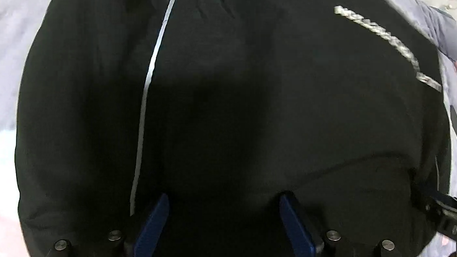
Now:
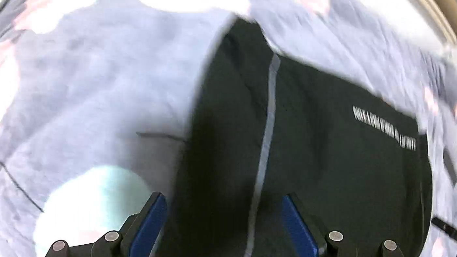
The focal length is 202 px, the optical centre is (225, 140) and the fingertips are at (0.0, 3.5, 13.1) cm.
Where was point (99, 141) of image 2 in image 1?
[1, 104]
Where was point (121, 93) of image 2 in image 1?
[25, 47]
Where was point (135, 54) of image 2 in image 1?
[45, 3]
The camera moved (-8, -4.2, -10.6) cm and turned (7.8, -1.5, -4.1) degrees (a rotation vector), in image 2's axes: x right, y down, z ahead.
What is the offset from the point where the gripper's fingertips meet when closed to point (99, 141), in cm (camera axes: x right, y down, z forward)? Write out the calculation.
Same point in image 1: (1, 104)
Lens distortion: too large to triangulate
Estimated depth ~ 22.7 cm
Right of the camera ~ -16.6 cm
Down from the camera ~ 0.2 cm
From the fingertips = (right, down, depth) - fingertips = (-16.6, 0.2, 22.7) - (0.0, 3.5, 13.1) = (-16.6, -3.3, 9.6) cm
Would closing now pinch that exact spot? no
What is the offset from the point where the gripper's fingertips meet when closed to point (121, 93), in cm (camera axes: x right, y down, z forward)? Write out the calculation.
Same point in image 1: (25, 47)
Lens distortion: too large to triangulate
Estimated depth ~ 24.8 cm
Right of the camera ~ -14.5 cm
Down from the camera ~ -6.4 cm
From the fingertips = (right, down, depth) - fingertips = (-14.5, -6.4, 24.8) - (0.0, 3.5, 13.1) = (-14.5, -9.9, 11.7) cm
Would closing now pinch that exact spot? no
